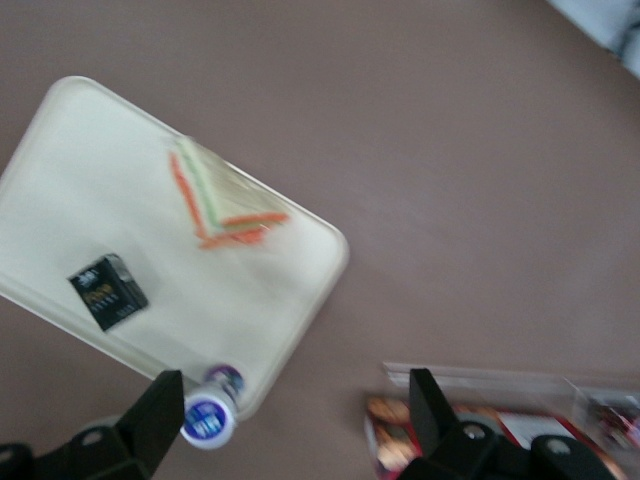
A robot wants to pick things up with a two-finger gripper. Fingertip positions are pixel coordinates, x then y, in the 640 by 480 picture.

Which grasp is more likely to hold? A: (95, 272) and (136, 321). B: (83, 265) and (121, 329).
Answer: B

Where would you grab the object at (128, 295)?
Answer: [[84, 308], [140, 273]]

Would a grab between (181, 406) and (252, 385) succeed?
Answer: Yes

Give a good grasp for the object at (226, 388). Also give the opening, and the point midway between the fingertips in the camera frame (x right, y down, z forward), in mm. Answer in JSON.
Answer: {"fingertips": [[189, 393], [246, 420]], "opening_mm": 68, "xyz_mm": [-115, 180, 415]}

